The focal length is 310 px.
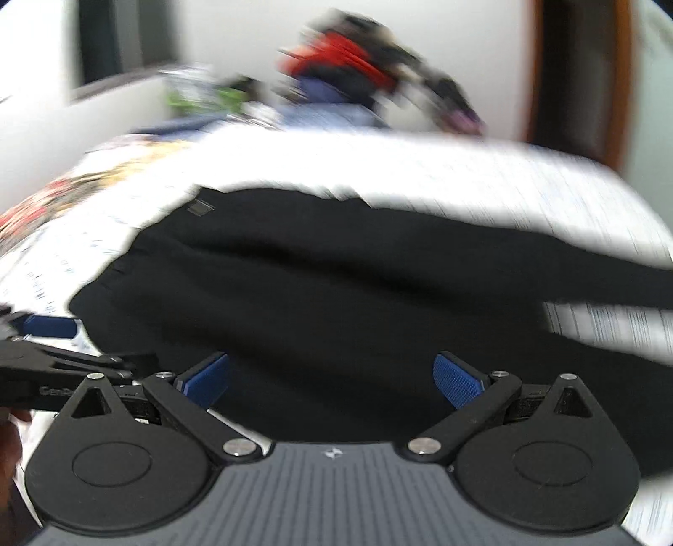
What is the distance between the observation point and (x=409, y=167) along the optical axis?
1.825 feet

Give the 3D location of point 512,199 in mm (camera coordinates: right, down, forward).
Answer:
(288, -134, 439)

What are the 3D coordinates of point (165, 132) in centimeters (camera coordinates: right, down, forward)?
(-85.4, -75.4, 128.2)

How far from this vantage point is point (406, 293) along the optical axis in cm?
28.3

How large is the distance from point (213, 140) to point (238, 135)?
74 mm

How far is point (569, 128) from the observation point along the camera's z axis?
2.549 metres

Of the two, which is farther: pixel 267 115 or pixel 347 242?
pixel 267 115

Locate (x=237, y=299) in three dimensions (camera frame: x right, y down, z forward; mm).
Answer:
(-95, 17, 296)

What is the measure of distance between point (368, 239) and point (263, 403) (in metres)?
0.195

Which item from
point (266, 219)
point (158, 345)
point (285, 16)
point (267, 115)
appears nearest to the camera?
point (158, 345)

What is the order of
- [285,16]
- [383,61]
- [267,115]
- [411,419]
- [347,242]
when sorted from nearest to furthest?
[411,419], [347,242], [267,115], [383,61], [285,16]

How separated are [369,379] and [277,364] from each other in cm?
7.0

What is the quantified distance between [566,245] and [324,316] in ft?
1.055

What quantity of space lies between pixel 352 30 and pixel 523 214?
6.147 ft

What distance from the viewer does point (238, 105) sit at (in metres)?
2.204

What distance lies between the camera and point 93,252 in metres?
0.391

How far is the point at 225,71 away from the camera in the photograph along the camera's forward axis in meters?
2.341

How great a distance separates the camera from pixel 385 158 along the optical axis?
59.5 cm

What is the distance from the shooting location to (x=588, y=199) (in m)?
0.441

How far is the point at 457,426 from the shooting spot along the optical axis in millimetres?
63

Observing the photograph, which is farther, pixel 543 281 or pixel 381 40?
pixel 381 40

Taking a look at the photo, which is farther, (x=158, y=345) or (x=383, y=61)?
(x=383, y=61)

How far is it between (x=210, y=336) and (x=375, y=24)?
2.199 meters
